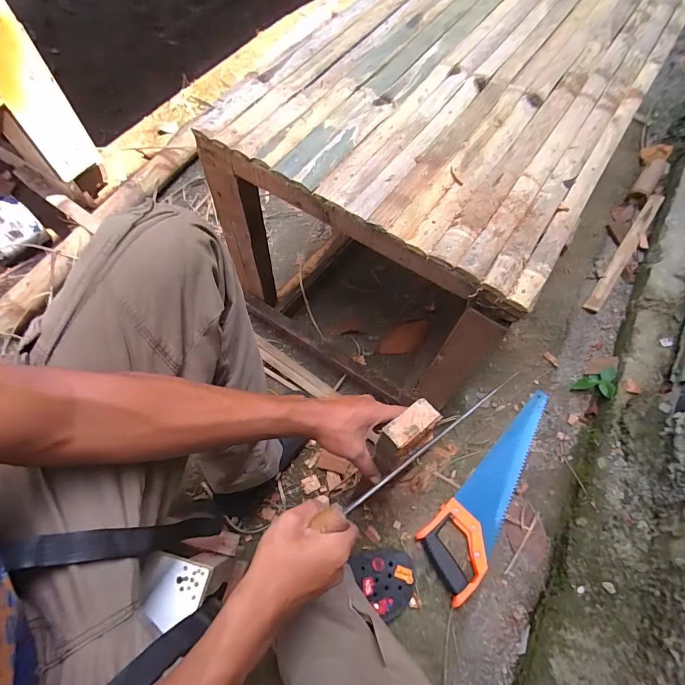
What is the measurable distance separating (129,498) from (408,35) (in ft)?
2.43

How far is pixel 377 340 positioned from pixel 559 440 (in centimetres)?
42.6

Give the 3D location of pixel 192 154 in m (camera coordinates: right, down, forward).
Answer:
(-0.394, -0.497, 1.031)

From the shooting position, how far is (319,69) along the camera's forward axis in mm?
564

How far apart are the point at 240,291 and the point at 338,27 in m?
0.47

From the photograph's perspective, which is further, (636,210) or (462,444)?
(636,210)

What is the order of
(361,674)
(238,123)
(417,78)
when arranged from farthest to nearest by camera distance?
(417,78), (238,123), (361,674)

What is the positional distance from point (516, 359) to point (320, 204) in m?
0.61

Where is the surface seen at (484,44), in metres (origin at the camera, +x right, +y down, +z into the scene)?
(0.224, -0.471, 0.618)

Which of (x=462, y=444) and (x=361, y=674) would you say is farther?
(x=462, y=444)

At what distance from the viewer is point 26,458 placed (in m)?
0.28

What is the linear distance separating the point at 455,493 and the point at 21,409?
0.68 metres

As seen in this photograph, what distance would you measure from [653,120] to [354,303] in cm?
122.4

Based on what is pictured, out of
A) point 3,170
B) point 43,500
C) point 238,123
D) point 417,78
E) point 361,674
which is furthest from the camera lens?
point 3,170

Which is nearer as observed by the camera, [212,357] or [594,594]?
[212,357]

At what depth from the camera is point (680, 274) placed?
2.994 ft

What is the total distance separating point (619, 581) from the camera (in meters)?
0.62

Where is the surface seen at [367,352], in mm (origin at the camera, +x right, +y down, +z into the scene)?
(54, 23, 845)

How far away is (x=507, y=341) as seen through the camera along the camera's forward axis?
88.4cm

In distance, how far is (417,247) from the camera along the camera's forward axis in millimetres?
433

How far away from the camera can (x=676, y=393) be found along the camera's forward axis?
0.74 metres

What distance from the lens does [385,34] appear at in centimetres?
61.2

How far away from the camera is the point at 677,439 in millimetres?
678
